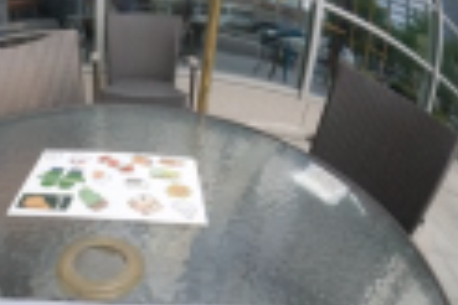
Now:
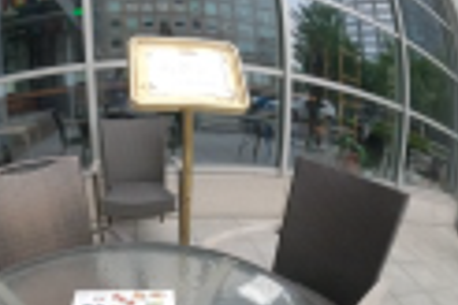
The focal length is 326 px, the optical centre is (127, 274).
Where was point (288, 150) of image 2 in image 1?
[311, 77]
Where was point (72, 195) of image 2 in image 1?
[65, 70]
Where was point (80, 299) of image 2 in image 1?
[47, 160]
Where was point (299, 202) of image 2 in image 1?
[338, 111]
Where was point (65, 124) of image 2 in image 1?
[67, 19]
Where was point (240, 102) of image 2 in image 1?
out of view
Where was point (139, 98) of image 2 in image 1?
out of view
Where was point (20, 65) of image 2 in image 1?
out of view
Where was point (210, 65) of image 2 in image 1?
out of view
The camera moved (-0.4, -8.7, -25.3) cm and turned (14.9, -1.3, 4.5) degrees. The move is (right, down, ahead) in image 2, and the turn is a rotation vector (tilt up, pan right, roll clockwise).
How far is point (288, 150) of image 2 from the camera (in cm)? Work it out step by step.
Same point in image 1: (311, 77)
Lens distortion: too large to triangulate
Estimated depth ≈ 279.8 cm
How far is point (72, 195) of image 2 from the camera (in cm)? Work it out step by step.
Same point in image 1: (65, 70)
Lens distortion: too large to triangulate
Estimated depth ≈ 146.9 cm
